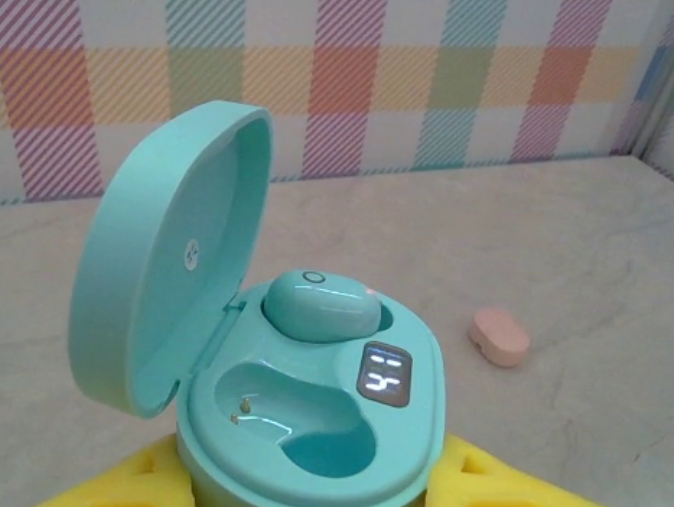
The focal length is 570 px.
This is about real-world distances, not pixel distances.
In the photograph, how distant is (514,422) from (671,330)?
0.248 meters

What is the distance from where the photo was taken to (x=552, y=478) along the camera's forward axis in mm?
439

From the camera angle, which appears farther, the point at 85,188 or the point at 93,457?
the point at 85,188

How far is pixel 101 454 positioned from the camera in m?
0.400

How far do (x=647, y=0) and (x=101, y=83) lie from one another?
76.6 centimetres

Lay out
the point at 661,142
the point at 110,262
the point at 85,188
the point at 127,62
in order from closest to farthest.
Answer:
the point at 110,262, the point at 127,62, the point at 85,188, the point at 661,142

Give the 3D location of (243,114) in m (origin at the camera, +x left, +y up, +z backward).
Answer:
(0.014, 0.021, -0.085)

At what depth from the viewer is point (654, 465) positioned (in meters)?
0.463

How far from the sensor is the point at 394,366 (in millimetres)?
95

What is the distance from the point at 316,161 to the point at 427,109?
0.569 ft

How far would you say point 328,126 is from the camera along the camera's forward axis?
759 mm

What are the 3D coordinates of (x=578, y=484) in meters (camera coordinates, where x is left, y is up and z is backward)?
(-0.184, -0.177, -0.438)

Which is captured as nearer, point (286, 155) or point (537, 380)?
point (537, 380)

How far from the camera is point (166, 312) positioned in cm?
8.5

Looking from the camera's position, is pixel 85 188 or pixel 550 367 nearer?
pixel 550 367

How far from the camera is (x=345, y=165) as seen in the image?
0.805 metres

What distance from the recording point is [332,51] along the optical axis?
70.0 centimetres

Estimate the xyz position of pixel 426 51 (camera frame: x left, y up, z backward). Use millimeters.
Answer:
(-116, 264, -751)

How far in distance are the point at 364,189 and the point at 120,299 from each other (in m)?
0.703

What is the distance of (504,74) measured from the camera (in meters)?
0.820

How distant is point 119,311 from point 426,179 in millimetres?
763

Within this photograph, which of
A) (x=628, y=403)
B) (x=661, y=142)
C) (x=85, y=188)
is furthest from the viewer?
(x=661, y=142)

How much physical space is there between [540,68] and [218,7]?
47.9 centimetres
